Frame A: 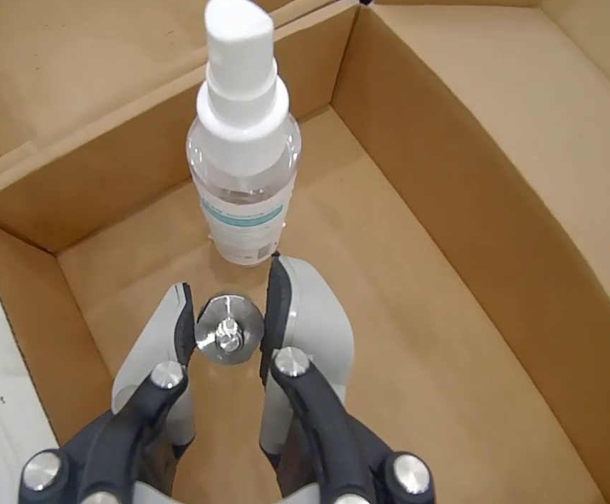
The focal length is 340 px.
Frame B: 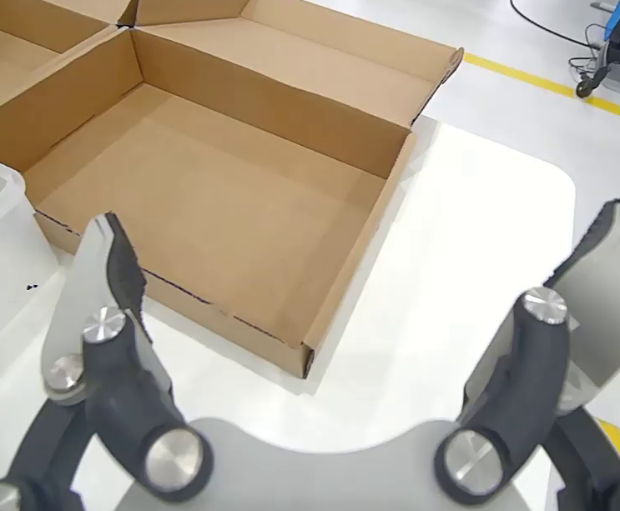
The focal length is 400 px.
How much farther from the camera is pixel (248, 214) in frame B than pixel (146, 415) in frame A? 292 millimetres.
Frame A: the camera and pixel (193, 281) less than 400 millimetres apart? Yes.
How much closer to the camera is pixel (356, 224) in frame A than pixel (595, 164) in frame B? 1030 millimetres.
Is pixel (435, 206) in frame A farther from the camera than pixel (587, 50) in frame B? No.
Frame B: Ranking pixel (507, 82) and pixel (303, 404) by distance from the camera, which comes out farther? Pixel (507, 82).
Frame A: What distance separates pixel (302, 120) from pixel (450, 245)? 119 millimetres.
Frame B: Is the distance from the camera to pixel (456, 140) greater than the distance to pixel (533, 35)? No.
